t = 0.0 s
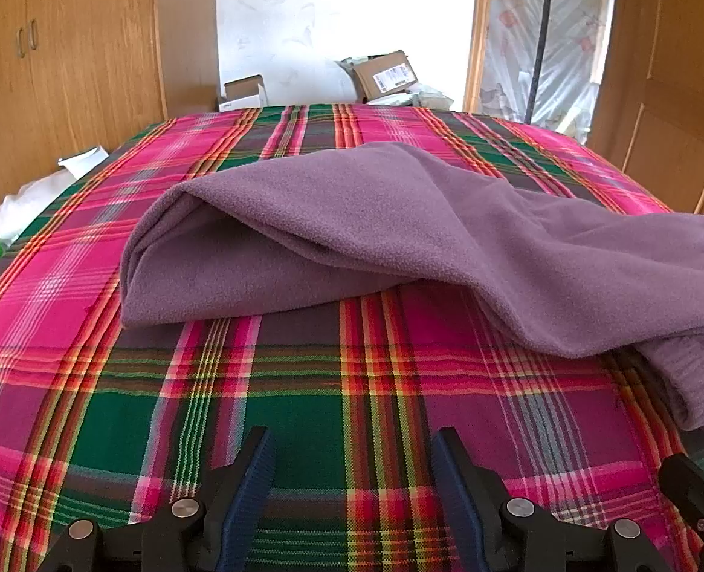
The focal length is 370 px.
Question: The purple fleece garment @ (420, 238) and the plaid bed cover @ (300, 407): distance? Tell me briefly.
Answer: Roughly 80 mm.

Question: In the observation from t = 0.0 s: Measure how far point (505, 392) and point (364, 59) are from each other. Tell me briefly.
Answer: Looks like 1410 mm.

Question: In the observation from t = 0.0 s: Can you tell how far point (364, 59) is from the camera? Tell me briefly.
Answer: The depth is 1221 mm.

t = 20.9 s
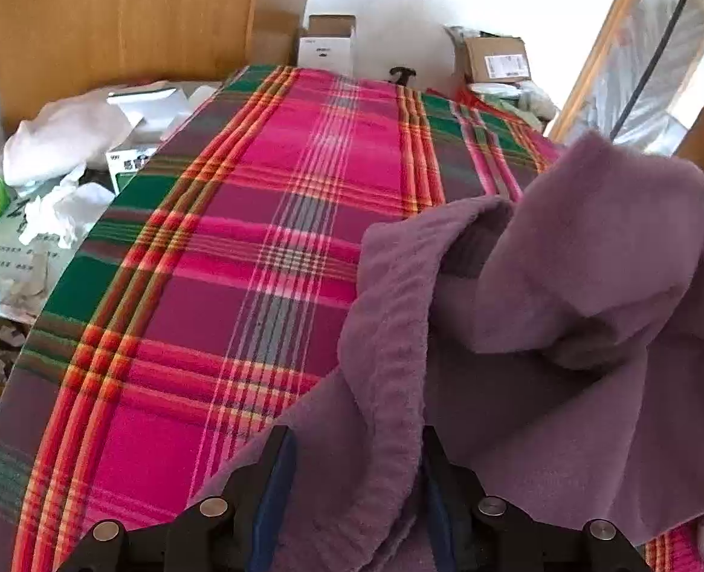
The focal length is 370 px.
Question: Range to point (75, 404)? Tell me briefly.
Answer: I'd estimate 116 mm.

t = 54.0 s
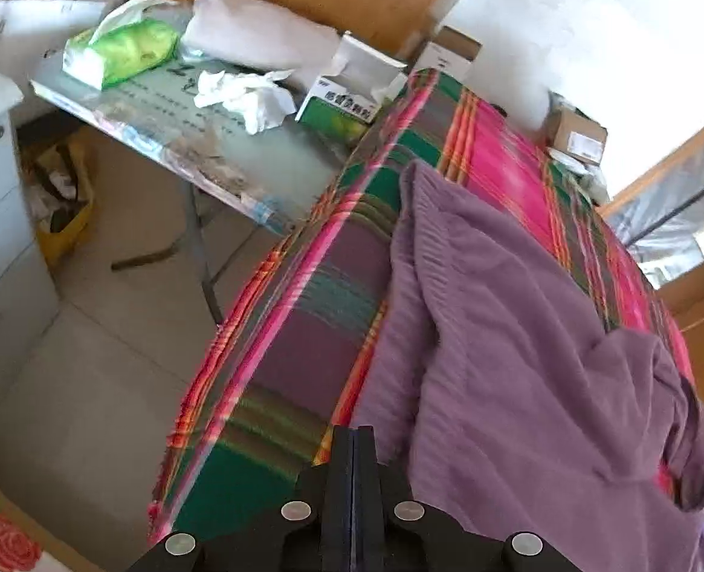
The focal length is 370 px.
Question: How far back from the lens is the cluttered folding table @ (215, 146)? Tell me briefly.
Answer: Close to 357 mm.

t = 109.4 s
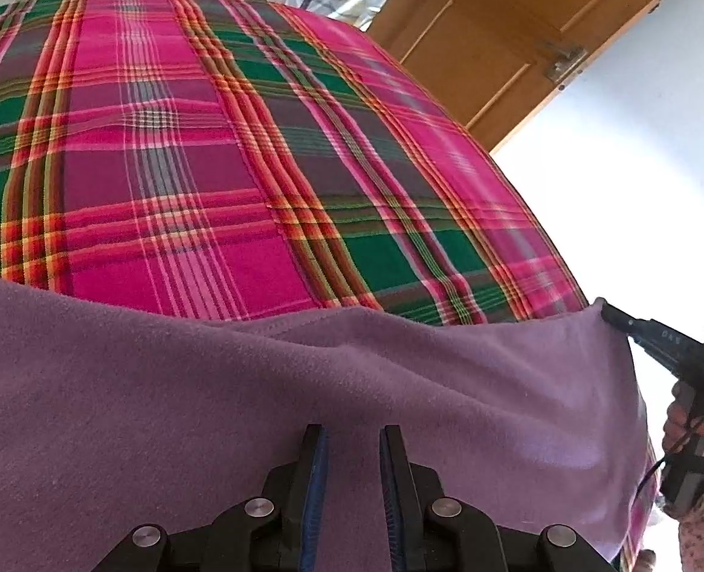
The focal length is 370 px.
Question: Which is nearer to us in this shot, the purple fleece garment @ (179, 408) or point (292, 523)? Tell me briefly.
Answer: Looks like point (292, 523).

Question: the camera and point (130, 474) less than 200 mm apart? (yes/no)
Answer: yes

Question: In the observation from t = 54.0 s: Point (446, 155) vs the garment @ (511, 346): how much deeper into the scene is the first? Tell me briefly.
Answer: Around 109 mm, I think.

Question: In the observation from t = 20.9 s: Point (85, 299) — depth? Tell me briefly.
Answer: It's 148 mm away.

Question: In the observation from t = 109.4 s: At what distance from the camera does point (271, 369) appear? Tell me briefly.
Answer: Maybe 117 mm.

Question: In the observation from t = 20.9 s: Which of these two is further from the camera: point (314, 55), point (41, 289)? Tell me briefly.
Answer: Point (314, 55) sits farther back.

